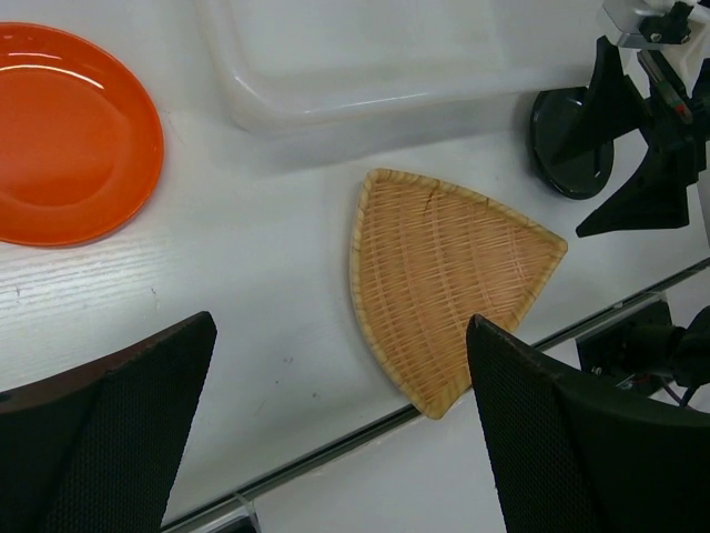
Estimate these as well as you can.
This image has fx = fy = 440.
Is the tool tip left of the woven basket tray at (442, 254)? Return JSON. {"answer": true}
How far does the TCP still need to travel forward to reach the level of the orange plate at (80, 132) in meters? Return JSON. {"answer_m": 0.190}
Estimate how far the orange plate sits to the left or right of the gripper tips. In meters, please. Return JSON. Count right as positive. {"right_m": -0.194}
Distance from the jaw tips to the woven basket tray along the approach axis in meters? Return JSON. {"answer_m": 0.214}
